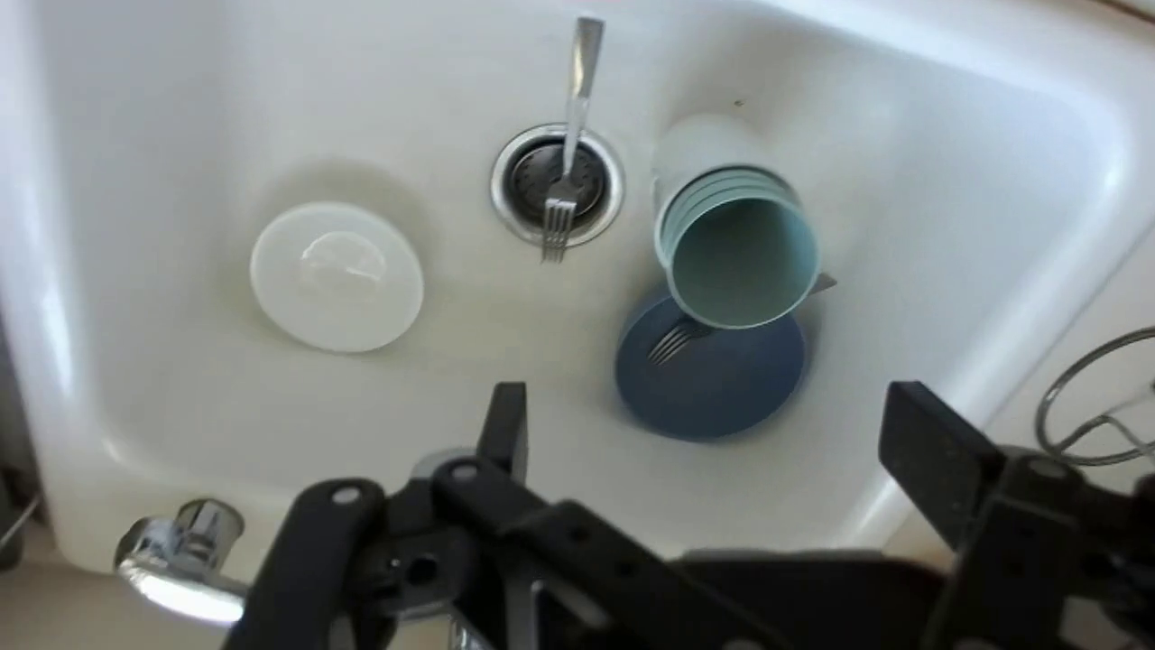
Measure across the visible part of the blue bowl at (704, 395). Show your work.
Physical size ~ 16.5 cm
Edges: (617, 350), (794, 390)
Apparent size = sqrt((794 - 617)**2 + (390 - 350)**2) = 181 px
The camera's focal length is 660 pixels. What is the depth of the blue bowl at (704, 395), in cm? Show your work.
Distance from the camera = focal length * physical size / apparent size = 660 * 16.5 / 181 = 60.2 cm
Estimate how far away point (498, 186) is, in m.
0.56
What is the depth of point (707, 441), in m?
0.64
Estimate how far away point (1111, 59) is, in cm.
32.6
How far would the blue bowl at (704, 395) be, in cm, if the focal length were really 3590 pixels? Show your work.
Distance from the camera = focal length * physical size / apparent size = 3590 * 16.5 / 181 = 327.3 cm
